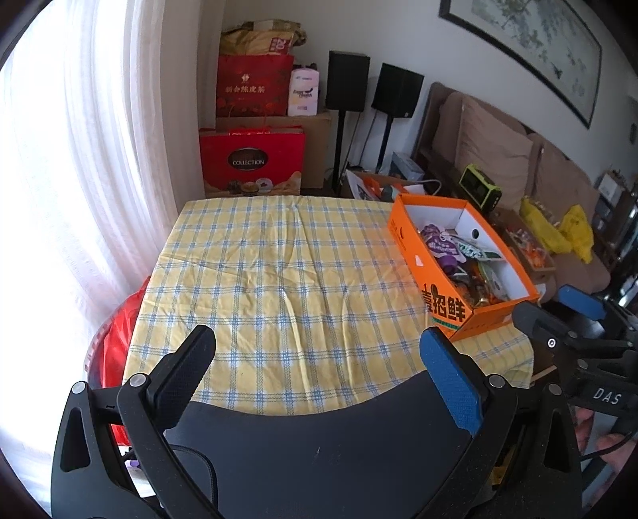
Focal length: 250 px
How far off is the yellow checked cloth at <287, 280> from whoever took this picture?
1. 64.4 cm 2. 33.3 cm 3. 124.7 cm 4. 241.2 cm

2. 33.3 cm

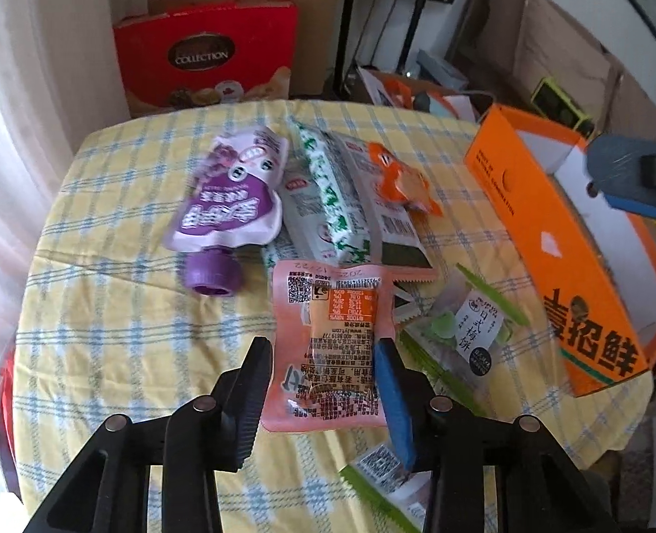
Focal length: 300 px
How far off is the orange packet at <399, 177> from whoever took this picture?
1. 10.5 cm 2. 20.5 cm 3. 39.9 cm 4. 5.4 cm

2. 20.5 cm

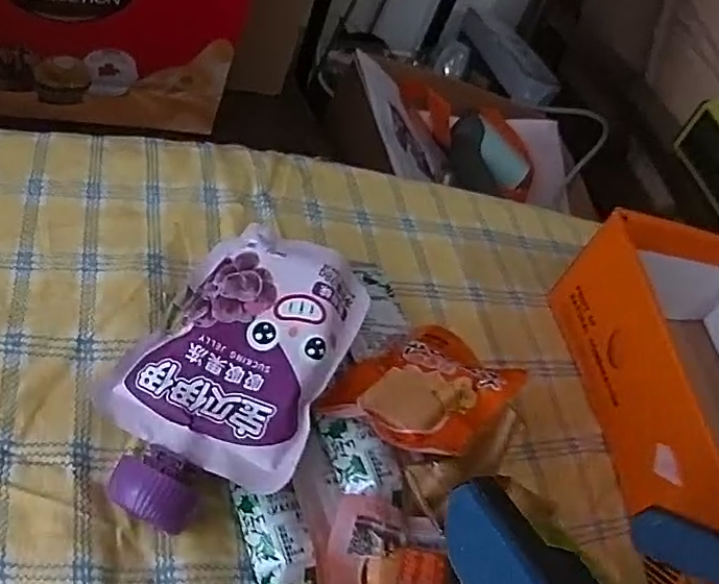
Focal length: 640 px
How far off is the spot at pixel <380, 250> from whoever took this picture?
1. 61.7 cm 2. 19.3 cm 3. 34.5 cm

3. 34.5 cm

